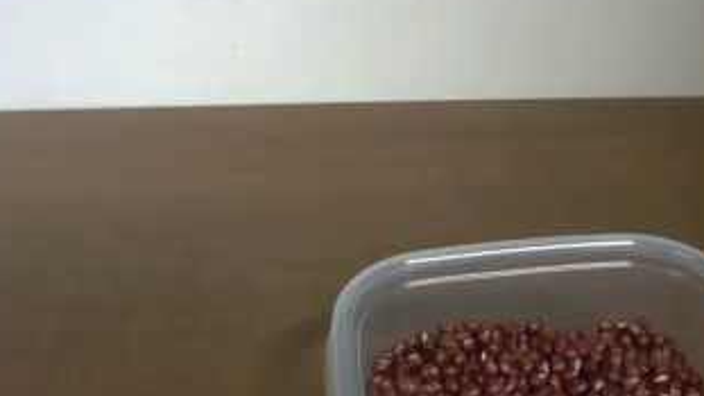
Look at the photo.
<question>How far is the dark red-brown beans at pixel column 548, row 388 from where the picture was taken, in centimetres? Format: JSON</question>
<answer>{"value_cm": 27.4}</answer>
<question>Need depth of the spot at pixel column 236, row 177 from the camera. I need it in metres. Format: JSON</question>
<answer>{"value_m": 0.524}</answer>
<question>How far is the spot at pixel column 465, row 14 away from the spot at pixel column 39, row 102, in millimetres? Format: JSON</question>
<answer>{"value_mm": 356}</answer>
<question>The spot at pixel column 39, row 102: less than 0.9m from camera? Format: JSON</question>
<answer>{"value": true}</answer>
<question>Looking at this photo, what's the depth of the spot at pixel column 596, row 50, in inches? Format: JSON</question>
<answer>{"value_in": 23.6}</answer>
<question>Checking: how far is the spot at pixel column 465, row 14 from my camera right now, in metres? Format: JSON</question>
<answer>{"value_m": 0.589}</answer>
